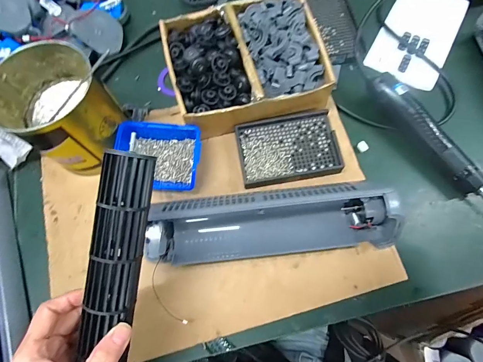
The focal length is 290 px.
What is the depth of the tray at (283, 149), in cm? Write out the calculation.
Edge pixels: (239, 157), (336, 140)
True size ~ 14.0 cm
Size in pixels = sqrt((336 - 239)**2 + (157 - 140)**2) = 98 px
Distance = focal length * true size / size in pixels = 290 * 14.0 / 98 = 41.4 cm
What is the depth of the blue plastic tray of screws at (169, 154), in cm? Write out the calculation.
Edge pixels: (113, 148), (201, 148)
True size ~ 12.1 cm
Size in pixels = 201 - 113 = 88 px
Distance = focal length * true size / size in pixels = 290 * 12.1 / 88 = 39.9 cm
